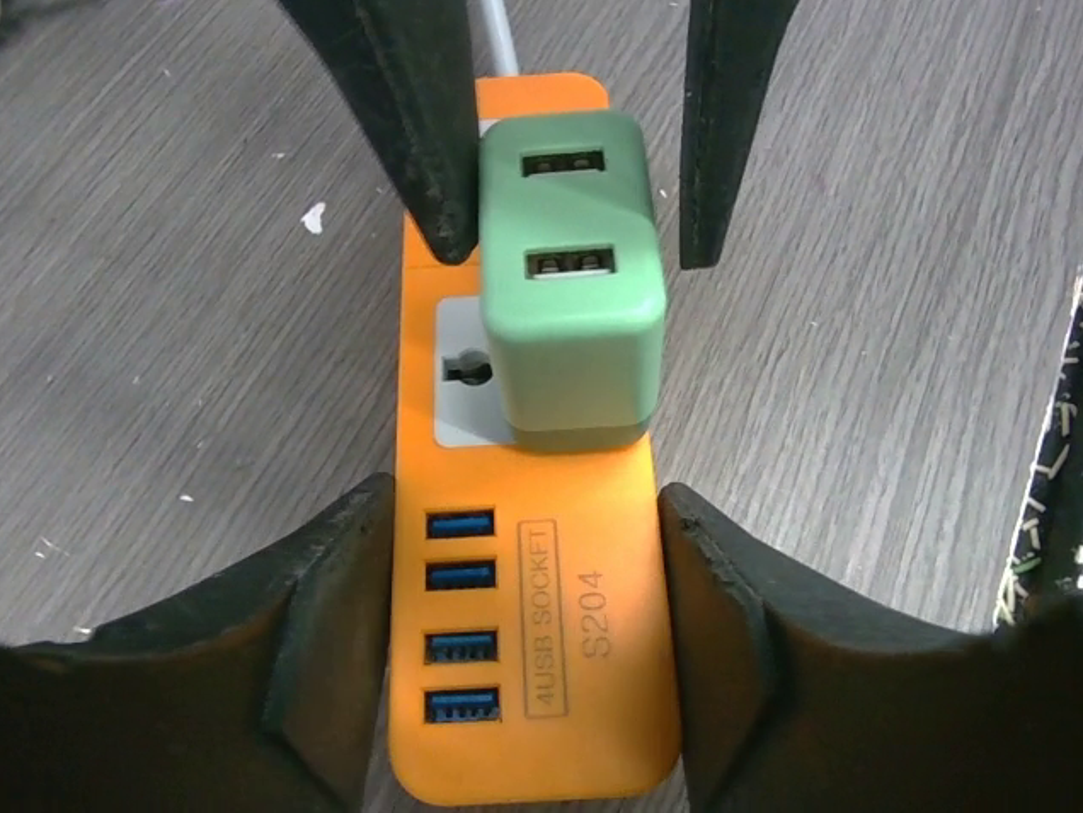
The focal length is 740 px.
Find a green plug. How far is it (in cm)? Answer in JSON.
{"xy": [574, 285], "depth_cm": 9.8}
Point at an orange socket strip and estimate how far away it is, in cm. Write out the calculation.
Location: (533, 677)
Opposite edges: (397, 512), (656, 512)
Size in the image = 656 - 397 = 259 px
Actual size ≈ 4.3 cm
Depth = focal length * actual size / size in the image = 740 * 4.3 / 259 = 12.3 cm
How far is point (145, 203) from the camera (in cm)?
20.9
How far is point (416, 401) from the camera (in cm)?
13.3
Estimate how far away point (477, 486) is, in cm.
12.6
